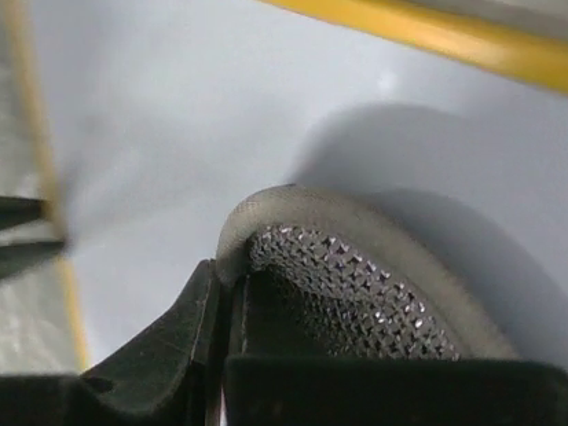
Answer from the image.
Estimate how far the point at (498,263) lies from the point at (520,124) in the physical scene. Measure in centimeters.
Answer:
~2.7 cm
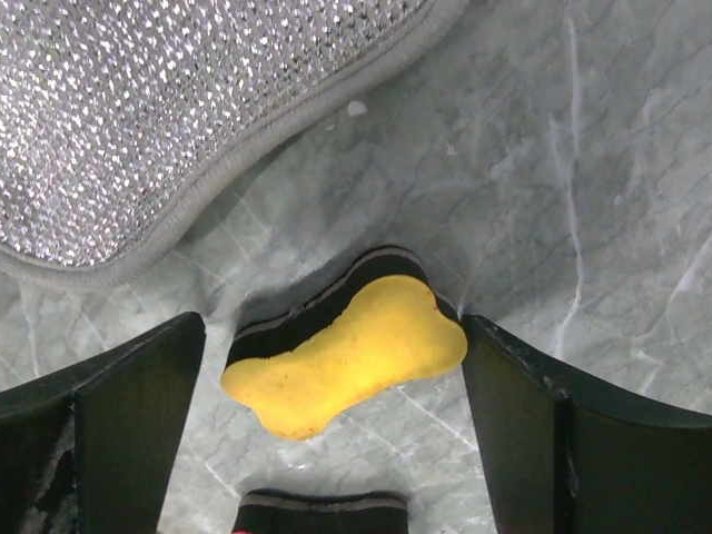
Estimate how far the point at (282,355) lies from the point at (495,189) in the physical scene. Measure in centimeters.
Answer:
~7.5 cm
